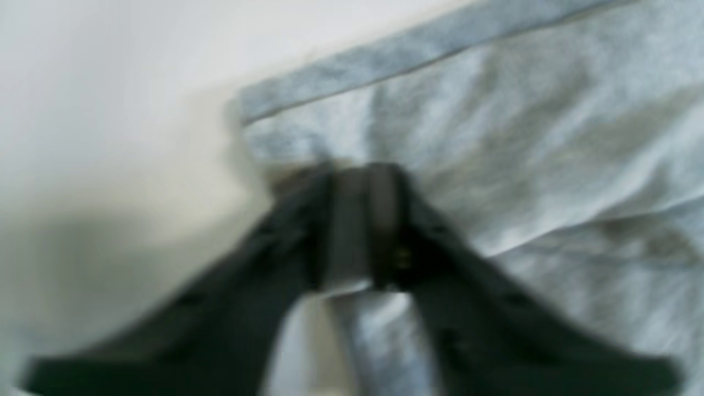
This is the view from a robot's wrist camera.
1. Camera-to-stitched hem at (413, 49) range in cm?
~11.9 cm.
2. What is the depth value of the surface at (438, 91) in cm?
~12.2 cm.
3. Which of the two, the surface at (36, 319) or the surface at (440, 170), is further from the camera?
The surface at (36, 319).
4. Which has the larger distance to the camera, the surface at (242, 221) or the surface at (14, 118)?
The surface at (14, 118).
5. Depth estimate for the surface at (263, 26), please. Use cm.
~12.6 cm.
